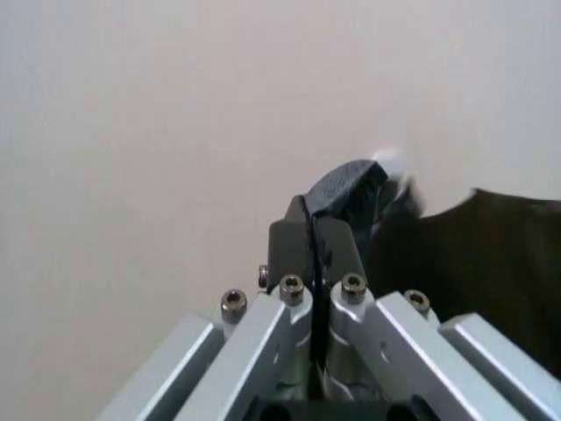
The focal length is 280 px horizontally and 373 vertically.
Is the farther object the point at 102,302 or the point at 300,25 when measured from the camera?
the point at 300,25

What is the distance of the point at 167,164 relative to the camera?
0.345 meters

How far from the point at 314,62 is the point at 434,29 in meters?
0.209

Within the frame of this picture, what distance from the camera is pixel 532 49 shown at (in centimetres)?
49.1

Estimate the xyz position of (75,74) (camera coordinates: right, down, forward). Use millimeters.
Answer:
(-228, -117, 318)

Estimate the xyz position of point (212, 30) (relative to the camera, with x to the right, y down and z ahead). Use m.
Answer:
(-0.082, -0.171, 0.355)

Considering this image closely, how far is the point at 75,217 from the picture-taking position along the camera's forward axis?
1.051ft

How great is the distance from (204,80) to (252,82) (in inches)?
2.35

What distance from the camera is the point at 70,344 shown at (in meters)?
0.320

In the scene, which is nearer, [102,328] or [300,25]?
[102,328]

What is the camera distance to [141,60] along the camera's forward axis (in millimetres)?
335

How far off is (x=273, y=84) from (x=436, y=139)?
0.268 metres

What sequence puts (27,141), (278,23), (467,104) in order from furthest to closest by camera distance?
1. (467,104)
2. (278,23)
3. (27,141)

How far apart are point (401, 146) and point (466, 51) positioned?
0.569 feet

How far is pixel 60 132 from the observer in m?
0.315

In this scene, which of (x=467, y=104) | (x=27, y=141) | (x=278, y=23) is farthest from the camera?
(x=467, y=104)

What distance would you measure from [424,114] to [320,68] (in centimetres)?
17.8

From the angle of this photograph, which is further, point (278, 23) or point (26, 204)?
point (278, 23)

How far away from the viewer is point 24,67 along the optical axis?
1.001 ft

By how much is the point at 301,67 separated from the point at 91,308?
0.343 metres

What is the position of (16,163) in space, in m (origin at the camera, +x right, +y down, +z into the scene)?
(-0.283, -0.039, 0.305)

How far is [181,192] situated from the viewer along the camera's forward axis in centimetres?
34.9

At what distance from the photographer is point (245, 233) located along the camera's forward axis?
0.370 m
